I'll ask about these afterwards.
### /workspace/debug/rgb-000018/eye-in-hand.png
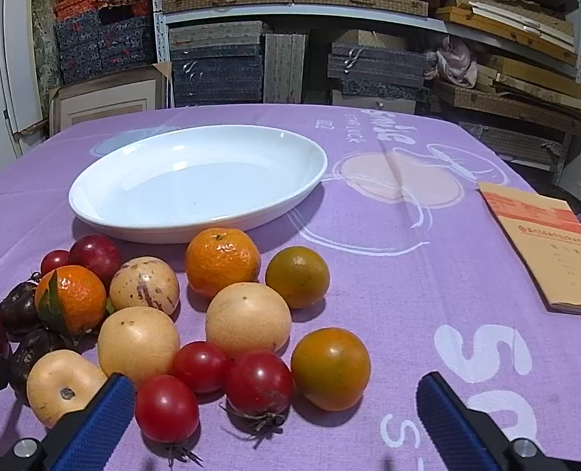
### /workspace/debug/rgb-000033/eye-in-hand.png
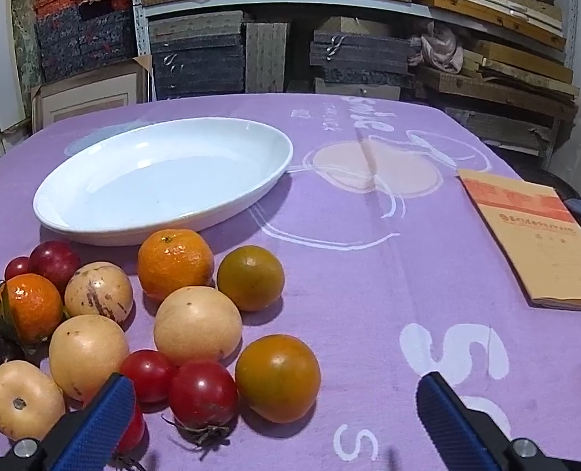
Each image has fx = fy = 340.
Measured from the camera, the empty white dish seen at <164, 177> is 33.7 cm away.
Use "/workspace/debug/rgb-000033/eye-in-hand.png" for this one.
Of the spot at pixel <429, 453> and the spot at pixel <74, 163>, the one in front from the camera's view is the spot at pixel <429, 453>.
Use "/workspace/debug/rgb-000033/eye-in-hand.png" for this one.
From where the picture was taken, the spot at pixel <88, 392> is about 12.8 cm away.
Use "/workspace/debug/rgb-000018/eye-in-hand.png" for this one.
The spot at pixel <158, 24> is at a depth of 119.0 cm.
